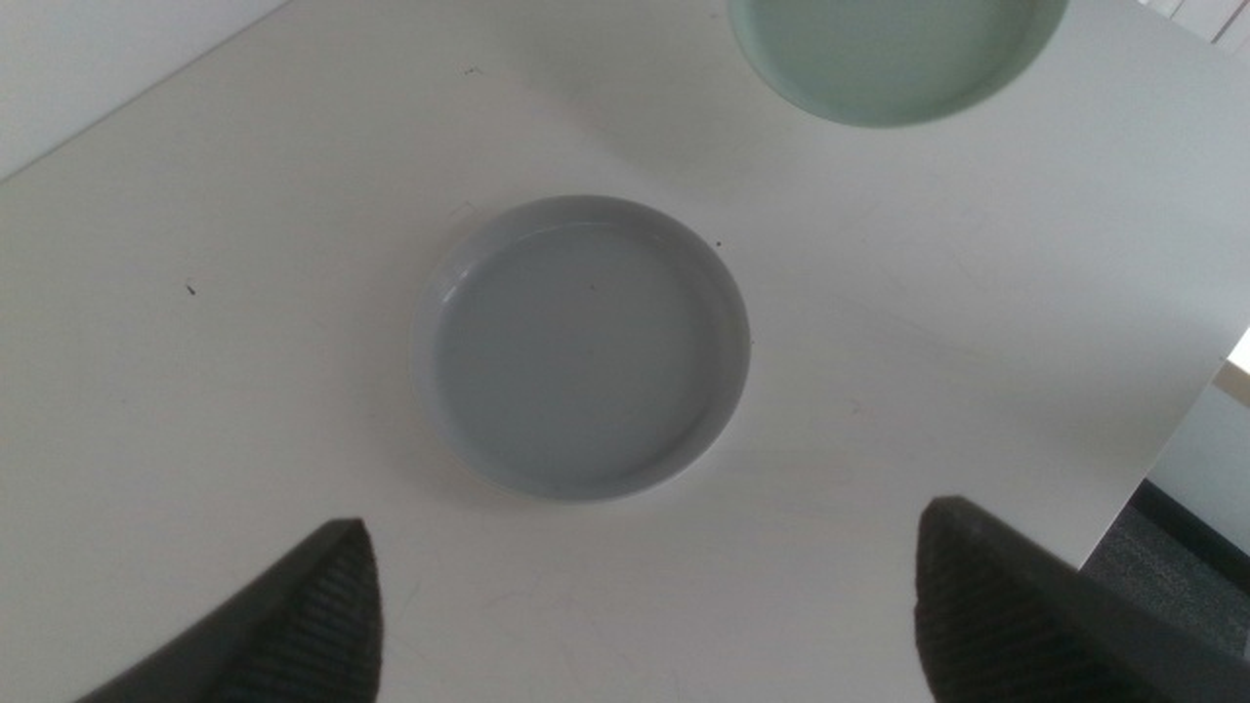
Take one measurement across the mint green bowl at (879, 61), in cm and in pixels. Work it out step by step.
Real size ≈ 14.2 cm
Edge pixels: (750, 63), (1030, 63)
Size in the image = 1030 - 750 = 280 px
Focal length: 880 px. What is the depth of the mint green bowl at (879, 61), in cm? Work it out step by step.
Distance from the camera = focal length * real size / size in the image = 880 * 14.2 / 280 = 44.6 cm
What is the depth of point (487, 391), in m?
0.505
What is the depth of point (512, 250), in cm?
55.5
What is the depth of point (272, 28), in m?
0.641
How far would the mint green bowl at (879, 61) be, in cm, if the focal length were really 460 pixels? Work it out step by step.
Distance from the camera = focal length * real size / size in the image = 460 * 14.2 / 280 = 23.3 cm
